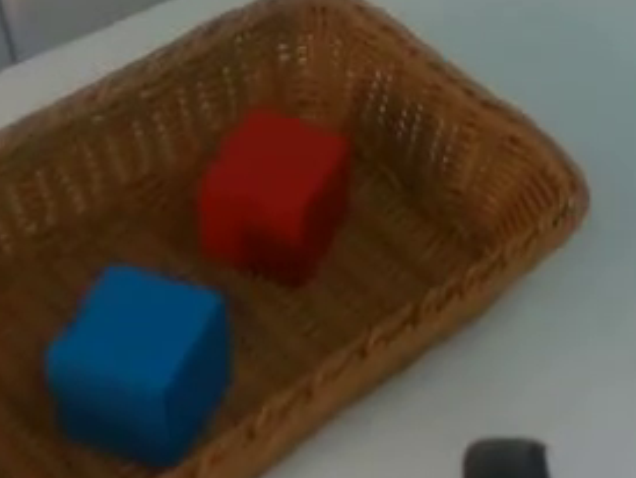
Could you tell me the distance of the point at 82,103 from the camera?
612mm

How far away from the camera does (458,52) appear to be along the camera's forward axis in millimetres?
730

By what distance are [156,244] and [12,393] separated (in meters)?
0.09

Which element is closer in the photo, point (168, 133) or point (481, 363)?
point (481, 363)

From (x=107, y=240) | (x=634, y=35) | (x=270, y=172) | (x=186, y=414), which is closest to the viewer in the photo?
(x=186, y=414)

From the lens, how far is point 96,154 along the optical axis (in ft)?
2.04

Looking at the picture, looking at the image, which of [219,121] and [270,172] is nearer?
[270,172]

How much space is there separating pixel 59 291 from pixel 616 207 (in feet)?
0.83

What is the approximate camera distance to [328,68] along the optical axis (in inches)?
26.10

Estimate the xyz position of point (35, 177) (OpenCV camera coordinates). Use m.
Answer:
(-0.118, -0.026, 0.608)

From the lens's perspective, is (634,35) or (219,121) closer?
(219,121)

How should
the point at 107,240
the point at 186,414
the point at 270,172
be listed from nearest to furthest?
the point at 186,414, the point at 270,172, the point at 107,240

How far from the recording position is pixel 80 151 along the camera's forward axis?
616 mm

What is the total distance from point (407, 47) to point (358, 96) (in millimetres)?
37

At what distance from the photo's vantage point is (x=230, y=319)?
600 mm

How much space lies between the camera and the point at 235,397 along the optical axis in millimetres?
574

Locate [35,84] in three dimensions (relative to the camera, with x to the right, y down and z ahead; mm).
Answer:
(-139, -77, 714)

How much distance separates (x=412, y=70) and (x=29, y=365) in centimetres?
20.5

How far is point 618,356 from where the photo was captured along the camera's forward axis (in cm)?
59.8

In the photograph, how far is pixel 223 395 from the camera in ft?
1.88

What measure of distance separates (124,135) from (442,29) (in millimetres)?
201

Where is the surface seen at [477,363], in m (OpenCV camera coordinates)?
(0.067, 0.052, 0.597)

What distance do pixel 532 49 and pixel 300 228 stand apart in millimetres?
216
